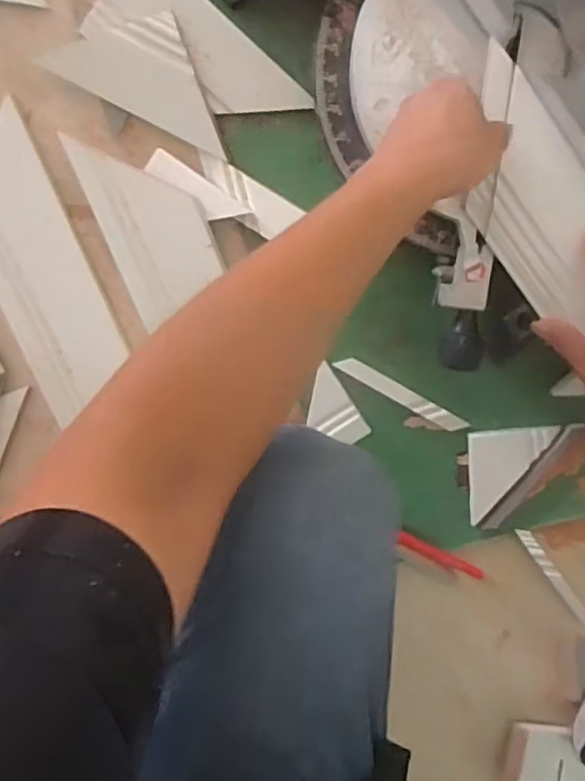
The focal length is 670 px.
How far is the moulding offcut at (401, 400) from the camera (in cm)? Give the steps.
Endpoints: (338, 361), (461, 430)
Physical size ≈ 14.2 cm
Size in the image = sqrt((461 - 338)^2 + (430 - 361)^2) = 141 px
Depth = focal length * physical size / size in the image = 670 * 14.2 / 141 = 67.5 cm
